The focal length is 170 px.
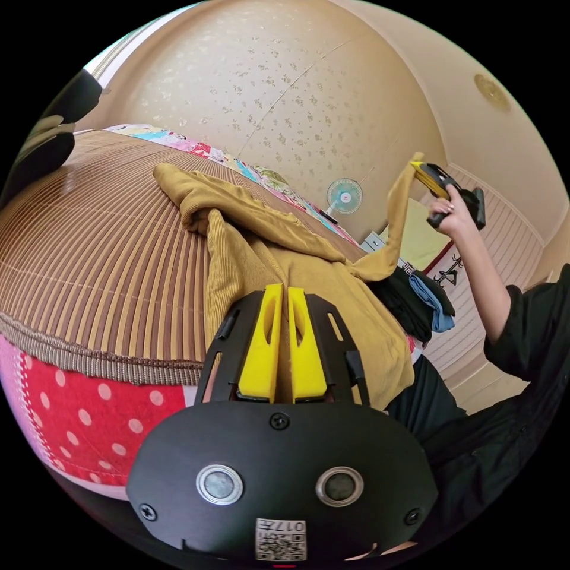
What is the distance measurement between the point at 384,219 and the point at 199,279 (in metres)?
3.335

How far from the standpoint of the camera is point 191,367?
9.4cm

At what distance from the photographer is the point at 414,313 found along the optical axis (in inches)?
20.64

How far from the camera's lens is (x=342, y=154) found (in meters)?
1.573

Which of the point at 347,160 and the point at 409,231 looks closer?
the point at 347,160

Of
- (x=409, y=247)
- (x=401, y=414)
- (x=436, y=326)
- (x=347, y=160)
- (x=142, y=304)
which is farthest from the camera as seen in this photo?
(x=409, y=247)

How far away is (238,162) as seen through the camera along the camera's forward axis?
47.28 inches

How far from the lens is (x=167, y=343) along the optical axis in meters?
0.092

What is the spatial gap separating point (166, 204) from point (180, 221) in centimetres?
5.2

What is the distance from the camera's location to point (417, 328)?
514mm

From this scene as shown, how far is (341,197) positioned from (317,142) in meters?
0.702

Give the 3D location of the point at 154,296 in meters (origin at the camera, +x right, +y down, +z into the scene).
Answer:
(-0.105, 0.004, 0.106)

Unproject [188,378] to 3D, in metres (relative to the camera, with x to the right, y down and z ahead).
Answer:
(-0.065, 0.056, 0.088)

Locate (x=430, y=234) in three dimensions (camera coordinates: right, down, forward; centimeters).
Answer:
(230.1, -91.4, 201.2)

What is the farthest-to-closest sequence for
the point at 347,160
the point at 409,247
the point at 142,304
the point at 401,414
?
the point at 409,247 → the point at 347,160 → the point at 401,414 → the point at 142,304

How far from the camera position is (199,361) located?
0.100 m

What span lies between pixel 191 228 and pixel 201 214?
0.074 feet

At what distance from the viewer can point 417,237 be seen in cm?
219.0

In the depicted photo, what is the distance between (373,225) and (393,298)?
266.9 centimetres

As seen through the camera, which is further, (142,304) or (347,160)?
(347,160)

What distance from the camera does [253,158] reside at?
4.518 ft

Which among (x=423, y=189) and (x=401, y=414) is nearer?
(x=401, y=414)

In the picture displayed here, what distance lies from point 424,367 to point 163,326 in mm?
818
